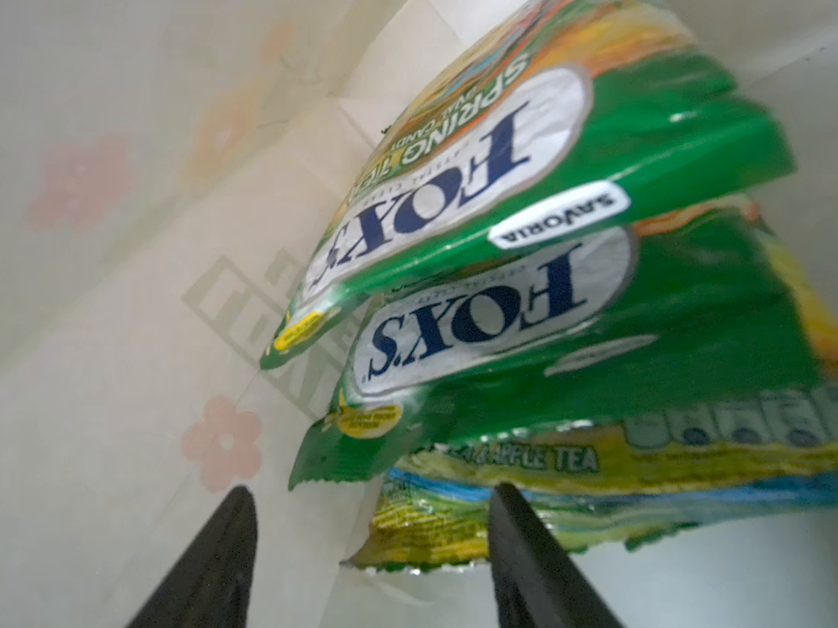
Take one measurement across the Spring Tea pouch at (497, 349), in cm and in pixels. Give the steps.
Real size ~ 13.0 cm
Edge pixels: (337, 384), (787, 287)
Size in the image = sqrt((787 - 337)**2 + (384 - 287)**2) = 460 px
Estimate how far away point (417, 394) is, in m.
0.140
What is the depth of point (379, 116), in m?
0.248
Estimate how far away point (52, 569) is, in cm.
11.1
